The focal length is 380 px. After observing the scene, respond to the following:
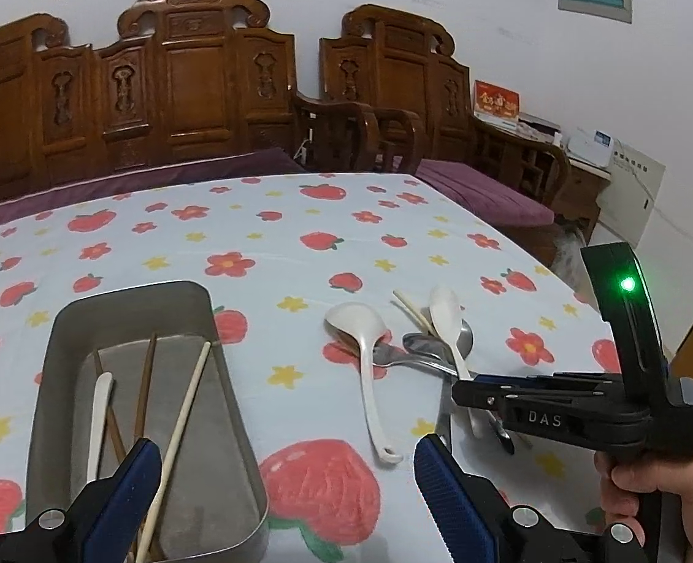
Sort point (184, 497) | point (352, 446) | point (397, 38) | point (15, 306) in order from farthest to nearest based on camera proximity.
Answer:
point (397, 38) > point (15, 306) > point (352, 446) > point (184, 497)

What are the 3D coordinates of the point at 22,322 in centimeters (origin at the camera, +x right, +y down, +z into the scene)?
(-32.3, 2.8, 27.6)

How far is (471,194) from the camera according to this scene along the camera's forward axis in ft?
3.517

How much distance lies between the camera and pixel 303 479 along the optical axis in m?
0.206

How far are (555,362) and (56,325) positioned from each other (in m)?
0.447

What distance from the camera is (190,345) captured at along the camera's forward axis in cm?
28.5

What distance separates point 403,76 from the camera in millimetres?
1378

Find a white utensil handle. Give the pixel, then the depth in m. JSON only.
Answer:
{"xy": [100, 415], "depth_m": 0.200}

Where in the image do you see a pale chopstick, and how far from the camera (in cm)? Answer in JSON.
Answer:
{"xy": [177, 431], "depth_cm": 21.0}

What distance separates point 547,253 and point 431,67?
885 millimetres

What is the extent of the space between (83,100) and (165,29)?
364mm

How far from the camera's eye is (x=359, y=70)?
1309 mm

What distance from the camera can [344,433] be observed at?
24.0cm

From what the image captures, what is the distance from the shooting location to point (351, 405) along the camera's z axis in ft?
0.864

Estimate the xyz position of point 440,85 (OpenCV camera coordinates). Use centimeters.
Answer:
(42.7, -85.6, 145.1)

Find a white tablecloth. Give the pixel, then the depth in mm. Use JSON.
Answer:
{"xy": [351, 243], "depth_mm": 481}

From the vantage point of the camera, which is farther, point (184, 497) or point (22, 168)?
point (22, 168)

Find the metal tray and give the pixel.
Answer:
(247, 464)

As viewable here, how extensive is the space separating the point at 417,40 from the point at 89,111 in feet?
4.161

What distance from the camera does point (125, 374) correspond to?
0.809 feet

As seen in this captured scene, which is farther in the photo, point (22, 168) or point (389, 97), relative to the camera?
point (389, 97)
